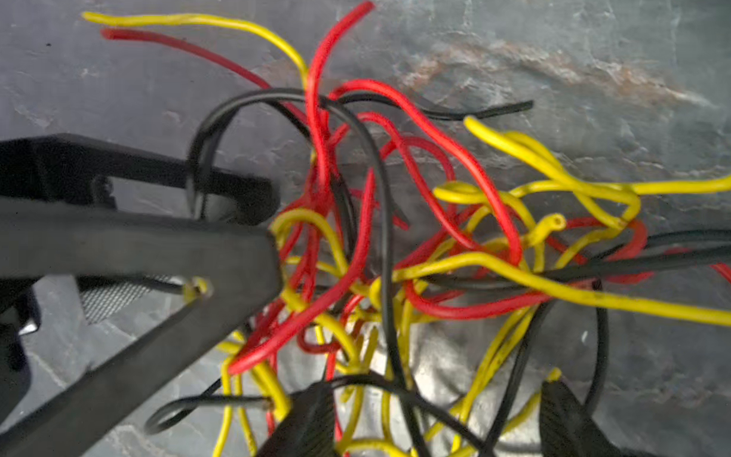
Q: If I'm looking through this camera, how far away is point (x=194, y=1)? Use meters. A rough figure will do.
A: 0.20
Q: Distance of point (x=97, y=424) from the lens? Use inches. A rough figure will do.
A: 4
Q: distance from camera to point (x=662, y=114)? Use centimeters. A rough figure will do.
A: 11
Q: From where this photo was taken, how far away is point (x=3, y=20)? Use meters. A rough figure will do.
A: 0.27
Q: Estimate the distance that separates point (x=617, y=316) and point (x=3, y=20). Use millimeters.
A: 364
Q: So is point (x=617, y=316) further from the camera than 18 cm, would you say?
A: no
